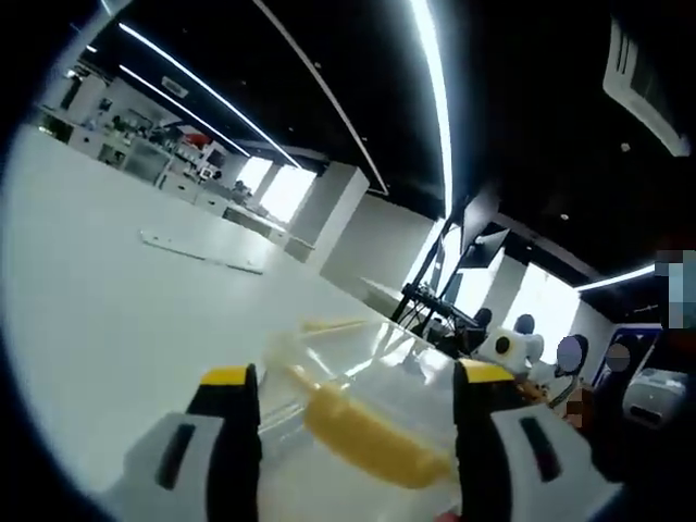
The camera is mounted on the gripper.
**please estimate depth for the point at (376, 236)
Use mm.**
5534 mm

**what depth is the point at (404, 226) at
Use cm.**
536.0 cm

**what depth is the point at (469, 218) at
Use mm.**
875 mm

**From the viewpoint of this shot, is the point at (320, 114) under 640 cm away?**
yes

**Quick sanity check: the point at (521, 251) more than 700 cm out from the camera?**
no

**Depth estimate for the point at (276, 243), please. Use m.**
3.098 m

